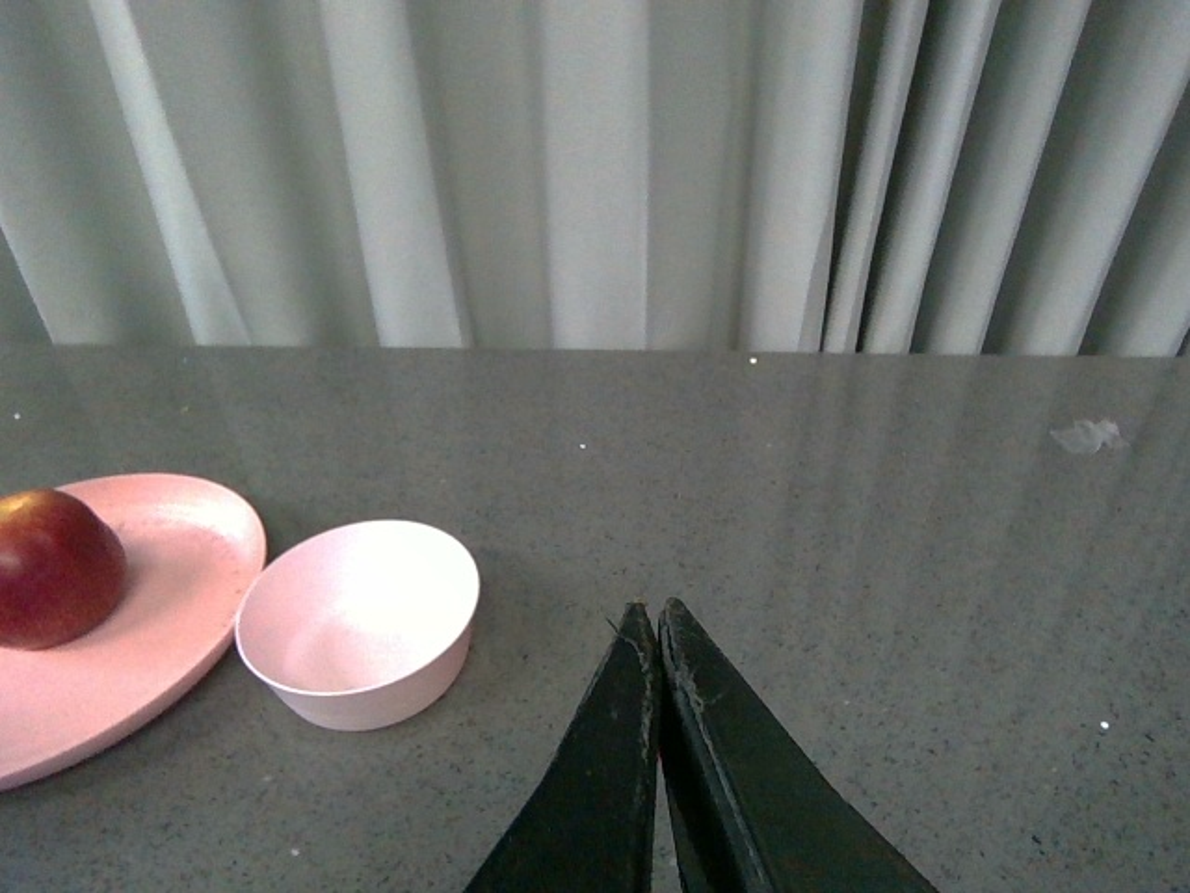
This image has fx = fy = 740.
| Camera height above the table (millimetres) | 307 |
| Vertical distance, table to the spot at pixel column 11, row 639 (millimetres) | 21 |
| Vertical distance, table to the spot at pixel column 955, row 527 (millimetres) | 0 |
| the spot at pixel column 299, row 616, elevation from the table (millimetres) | 16 |
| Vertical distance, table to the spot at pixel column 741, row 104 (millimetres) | 219 |
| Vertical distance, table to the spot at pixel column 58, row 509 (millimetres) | 69 |
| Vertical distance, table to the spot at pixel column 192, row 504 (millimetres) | 16 |
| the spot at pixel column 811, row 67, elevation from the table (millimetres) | 250 |
